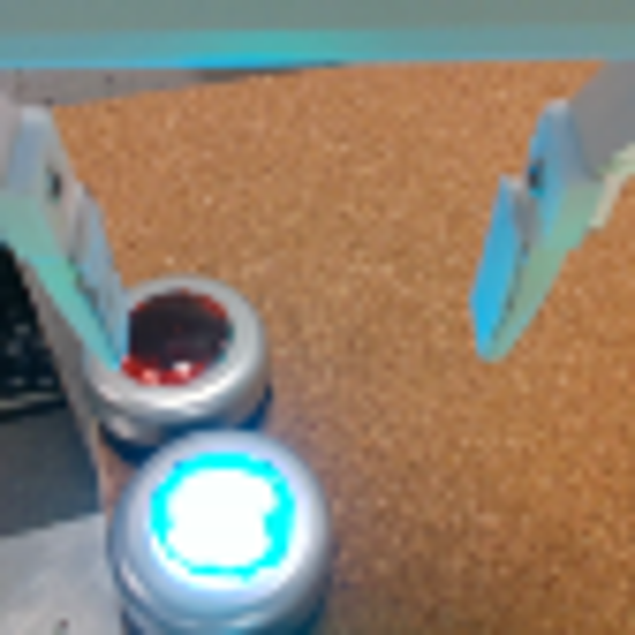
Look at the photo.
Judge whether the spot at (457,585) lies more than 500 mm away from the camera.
nope
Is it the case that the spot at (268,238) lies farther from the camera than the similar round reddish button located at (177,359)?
yep
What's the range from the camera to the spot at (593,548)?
273 mm
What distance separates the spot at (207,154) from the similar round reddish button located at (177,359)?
166 mm
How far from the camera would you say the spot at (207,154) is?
405 mm
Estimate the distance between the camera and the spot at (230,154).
406 mm
